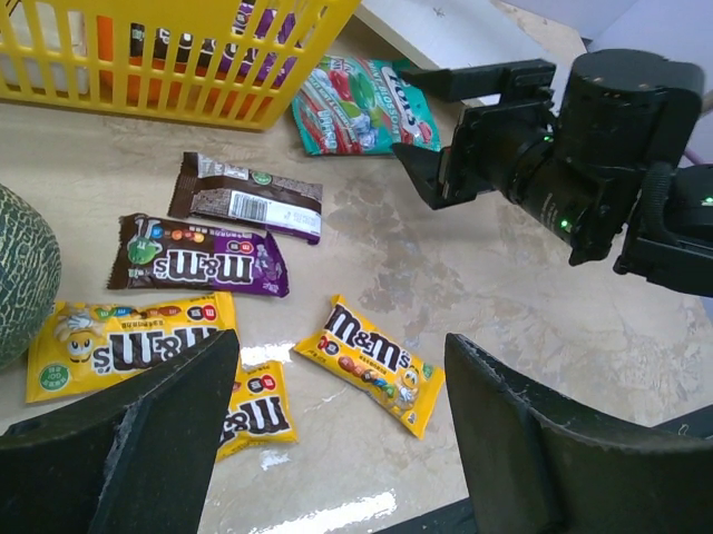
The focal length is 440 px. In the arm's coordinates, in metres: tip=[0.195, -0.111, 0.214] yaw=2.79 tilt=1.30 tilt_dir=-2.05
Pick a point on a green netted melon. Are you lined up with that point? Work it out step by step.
Green netted melon: pixel (30, 267)
Going straight down, the gripper lands at: (240, 406)
Gap right in the picture ≈ -0.121 m
Gap up in the picture ≈ 0.052 m
Picture right, in the arm's axes = (cos(yaw), sin(yaw)) = (cos(2.79), sin(2.79)) = (-0.939, 0.344)
Picture up, in the arm's axes = (-sin(yaw), cos(yaw)) = (-0.344, -0.939)
Move = gap right × picture right + gap up × picture up = -0.121 × (-0.939, 0.344) + 0.052 × (-0.344, -0.939) = (0.096, -0.090) m
New position = tip + move = (0.195, -0.111) + (0.096, -0.090) = (0.291, -0.201) m
Distance to move = √(0.096² + (-0.090)²) = 0.132 m
Lined up (within 0.02 m)? 0.132 ≥ 0.02, so no
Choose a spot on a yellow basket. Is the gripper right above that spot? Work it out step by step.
Yellow basket: pixel (82, 55)
Going straight down, the gripper lands at: (240, 406)
Gap right in the picture ≈ -0.139 m
Gap up in the picture ≈ 0.216 m
Picture right, in the arm's axes = (cos(yaw), sin(yaw)) = (cos(2.79), sin(2.79)) = (-0.939, 0.344)
Picture up, in the arm's axes = (-sin(yaw), cos(yaw)) = (-0.344, -0.939)
Move = gap right × picture right + gap up × picture up = -0.139 × (-0.939, 0.344) + 0.216 × (-0.344, -0.939) = (0.056, -0.251) m
New position = tip + move = (0.195, -0.111) + (0.056, -0.251) = (0.251, -0.362) m
Distance to move = √(0.056² + (-0.251)²) = 0.257 m
Lined up (within 0.02 m)? 0.257 ≥ 0.02, so no
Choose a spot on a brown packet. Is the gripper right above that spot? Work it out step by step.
Brown packet: pixel (214, 189)
Going straight down, the gripper lands at: (240, 406)
Gap right in the picture ≈ -0.039 m
Gap up in the picture ≈ 0.172 m
Picture right, in the arm's axes = (cos(yaw), sin(yaw)) = (cos(2.79), sin(2.79)) = (-0.939, 0.344)
Picture up, in the arm's axes = (-sin(yaw), cos(yaw)) = (-0.344, -0.939)
Move = gap right × picture right + gap up × picture up = -0.039 × (-0.939, 0.344) + 0.172 × (-0.344, -0.939) = (-0.023, -0.175) m
New position = tip + move = (0.195, -0.111) + (-0.023, -0.175) = (0.172, -0.286) m
Distance to move = √((-0.023)² + (-0.175)²) = 0.177 m
Lined up (within 0.02 m)? 0.177 ≥ 0.02, so no
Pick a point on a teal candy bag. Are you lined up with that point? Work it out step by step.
Teal candy bag: pixel (352, 108)
Going straight down, the gripper lands at: (240, 406)
Gap right in the picture ≈ 0.078 m
Gap up in the picture ≈ 0.297 m
Picture right, in the arm's axes = (cos(yaw), sin(yaw)) = (cos(2.79), sin(2.79)) = (-0.939, 0.344)
Picture up, in the arm's axes = (-sin(yaw), cos(yaw)) = (-0.344, -0.939)
Move = gap right × picture right + gap up × picture up = 0.078 × (-0.939, 0.344) + 0.297 × (-0.344, -0.939) = (-0.175, -0.252) m
New position = tip + move = (0.195, -0.111) + (-0.175, -0.252) = (0.020, -0.363) m
Distance to move = √((-0.175)² + (-0.252)²) = 0.307 m
Lined up (within 0.02 m)? 0.307 ≥ 0.02, so no
